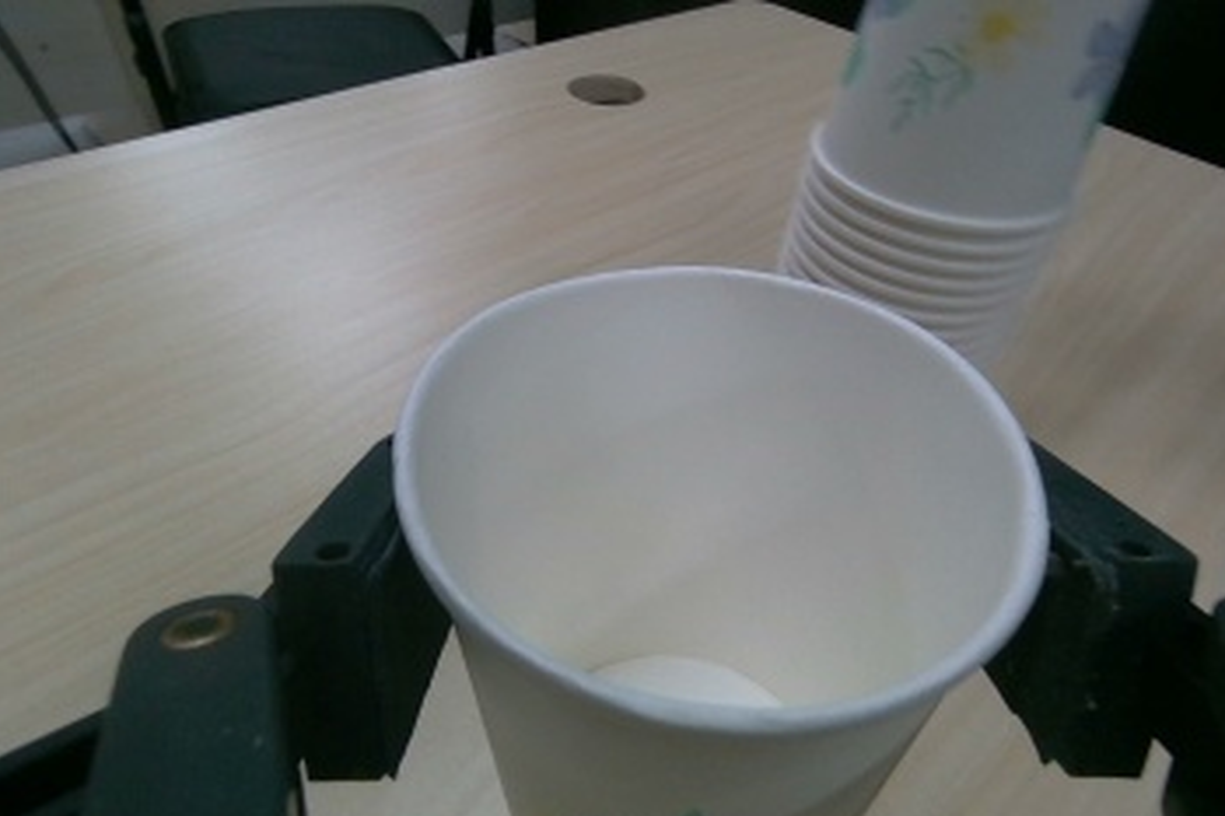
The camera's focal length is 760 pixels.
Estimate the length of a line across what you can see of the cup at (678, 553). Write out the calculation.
Actual size ≈ 5.5 cm
Edges: (414, 553), (1044, 553)
Size in the image = 1044 - 414 = 630 px
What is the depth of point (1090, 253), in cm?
38.5
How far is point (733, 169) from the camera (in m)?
0.416
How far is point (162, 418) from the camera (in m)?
0.253
